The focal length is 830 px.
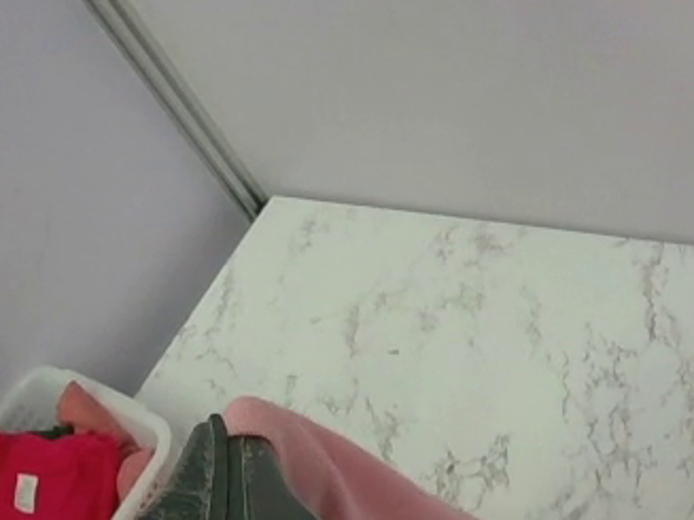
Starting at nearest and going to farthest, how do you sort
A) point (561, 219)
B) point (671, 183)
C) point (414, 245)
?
1. point (671, 183)
2. point (561, 219)
3. point (414, 245)

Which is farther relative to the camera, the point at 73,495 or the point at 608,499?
the point at 73,495

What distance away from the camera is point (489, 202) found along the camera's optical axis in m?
0.857

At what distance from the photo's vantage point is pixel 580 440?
2.226 ft

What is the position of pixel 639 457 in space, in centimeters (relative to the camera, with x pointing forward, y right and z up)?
(64.9, 22.0, -15.1)

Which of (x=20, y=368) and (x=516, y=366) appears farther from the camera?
(x=20, y=368)

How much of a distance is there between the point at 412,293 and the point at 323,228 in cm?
17.5

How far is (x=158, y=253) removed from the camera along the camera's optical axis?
1002 mm

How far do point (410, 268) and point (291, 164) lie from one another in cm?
20.9

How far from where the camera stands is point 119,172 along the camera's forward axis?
94.2cm

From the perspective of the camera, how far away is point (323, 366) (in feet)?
2.772

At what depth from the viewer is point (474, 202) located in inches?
34.22

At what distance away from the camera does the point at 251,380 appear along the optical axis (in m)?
0.874

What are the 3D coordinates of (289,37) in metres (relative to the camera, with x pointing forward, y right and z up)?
(0.800, -0.056, 0.209)

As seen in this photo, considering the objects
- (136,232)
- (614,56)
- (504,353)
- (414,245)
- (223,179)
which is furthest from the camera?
(223,179)

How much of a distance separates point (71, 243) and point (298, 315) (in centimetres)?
26.7

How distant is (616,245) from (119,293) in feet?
1.787

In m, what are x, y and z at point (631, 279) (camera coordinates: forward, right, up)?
(0.759, 0.245, -0.018)

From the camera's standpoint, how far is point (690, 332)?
70.1cm

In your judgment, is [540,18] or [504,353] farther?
[504,353]

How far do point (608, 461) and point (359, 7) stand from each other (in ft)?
1.375

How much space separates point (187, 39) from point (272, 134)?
14.4 cm

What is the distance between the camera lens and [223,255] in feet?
3.572
